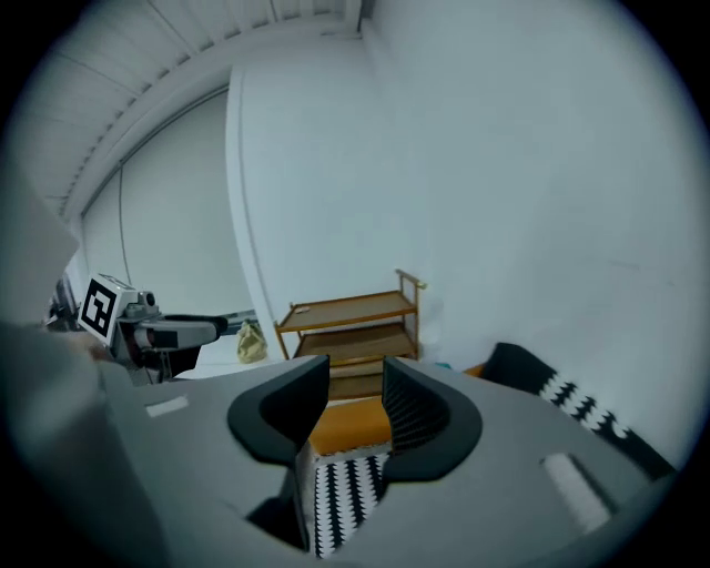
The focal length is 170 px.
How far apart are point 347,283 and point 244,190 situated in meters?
0.861

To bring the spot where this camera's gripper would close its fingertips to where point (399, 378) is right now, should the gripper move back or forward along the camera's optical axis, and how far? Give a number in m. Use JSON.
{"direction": "back", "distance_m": 0.028}

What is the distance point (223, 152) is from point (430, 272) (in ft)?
5.436

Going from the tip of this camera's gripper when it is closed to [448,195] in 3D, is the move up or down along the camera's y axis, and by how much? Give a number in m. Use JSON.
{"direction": "up", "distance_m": 0.408}

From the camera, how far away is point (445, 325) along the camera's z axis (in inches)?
31.53

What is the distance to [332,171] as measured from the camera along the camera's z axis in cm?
84.4

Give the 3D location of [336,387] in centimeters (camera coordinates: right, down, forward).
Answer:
(-12.8, 76.8, 107.5)

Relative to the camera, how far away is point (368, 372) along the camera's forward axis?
1.162 metres

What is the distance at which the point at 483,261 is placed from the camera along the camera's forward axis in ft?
1.664

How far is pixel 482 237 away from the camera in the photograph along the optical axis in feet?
1.612

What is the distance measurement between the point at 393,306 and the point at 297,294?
22.77 inches

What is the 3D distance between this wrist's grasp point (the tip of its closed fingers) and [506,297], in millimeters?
581

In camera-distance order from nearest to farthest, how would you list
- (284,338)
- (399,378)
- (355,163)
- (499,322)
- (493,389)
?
1. (493,389)
2. (399,378)
3. (499,322)
4. (355,163)
5. (284,338)

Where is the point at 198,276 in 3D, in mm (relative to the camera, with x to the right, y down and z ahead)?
(-1276, -30, 1073)

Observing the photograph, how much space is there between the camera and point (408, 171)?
2.762 ft

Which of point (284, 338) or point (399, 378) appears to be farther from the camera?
point (284, 338)

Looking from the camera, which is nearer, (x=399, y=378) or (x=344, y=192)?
(x=399, y=378)

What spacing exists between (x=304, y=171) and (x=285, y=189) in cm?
14.8

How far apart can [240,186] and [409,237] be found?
1.077 m

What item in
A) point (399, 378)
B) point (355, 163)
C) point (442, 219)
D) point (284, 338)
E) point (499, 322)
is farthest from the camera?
point (284, 338)

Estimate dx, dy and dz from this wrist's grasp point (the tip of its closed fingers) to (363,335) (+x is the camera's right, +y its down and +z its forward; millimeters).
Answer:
(61, 287, 896)

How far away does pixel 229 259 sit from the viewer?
106.6 centimetres

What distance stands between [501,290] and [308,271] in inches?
36.28

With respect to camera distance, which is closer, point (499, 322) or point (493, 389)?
point (493, 389)

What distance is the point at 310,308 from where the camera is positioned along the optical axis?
37.20 inches

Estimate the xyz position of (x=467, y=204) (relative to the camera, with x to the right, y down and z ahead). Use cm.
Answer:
(41.7, -28.0, 51.9)

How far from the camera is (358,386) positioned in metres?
1.062
